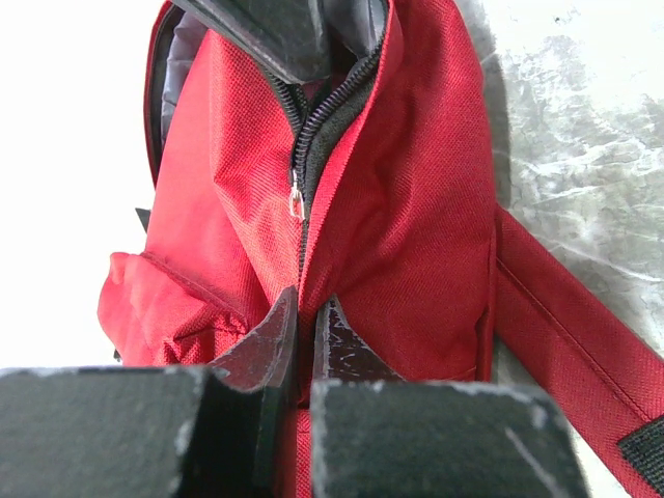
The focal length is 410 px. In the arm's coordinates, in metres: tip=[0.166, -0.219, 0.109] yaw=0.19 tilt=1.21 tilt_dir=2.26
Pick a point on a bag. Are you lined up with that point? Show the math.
Bag: pixel (384, 218)
Going straight down, the gripper lands at: (470, 297)
Gap right in the picture ≈ 0.016 m, after correcting for the viewing angle (in raw pixels, the point is left of the landing spot)
Gap up in the picture ≈ 0.031 m
Picture right, in the arm's axes = (cos(yaw), sin(yaw)) = (cos(0.19), sin(0.19)) = (0.982, 0.189)
Picture up, in the arm's axes = (-sin(yaw), cos(yaw)) = (-0.189, 0.982)
Move = gap right × picture right + gap up × picture up = 0.016 × (0.982, 0.189) + 0.031 × (-0.189, 0.982) = (0.010, 0.033) m
Target = tip + move = (0.166, -0.219) + (0.010, 0.033) = (0.176, -0.186) m
Distance to move = √(0.010² + 0.033²) = 0.034 m
Lined up (within 0.02 m)? 0.034 ≥ 0.02, so no
